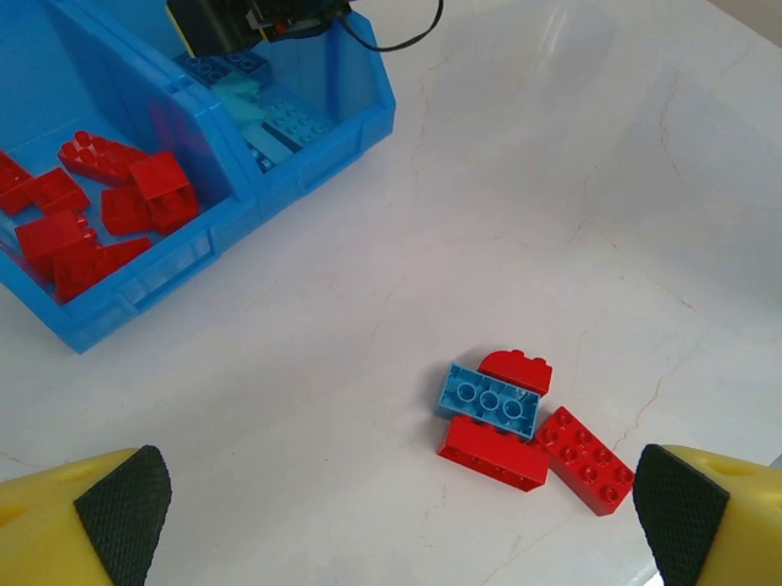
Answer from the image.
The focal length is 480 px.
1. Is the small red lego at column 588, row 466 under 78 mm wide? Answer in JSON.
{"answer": true}
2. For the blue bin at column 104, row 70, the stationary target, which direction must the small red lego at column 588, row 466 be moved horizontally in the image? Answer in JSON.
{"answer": "left"}
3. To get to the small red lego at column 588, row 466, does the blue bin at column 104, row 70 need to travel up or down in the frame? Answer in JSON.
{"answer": "down"}
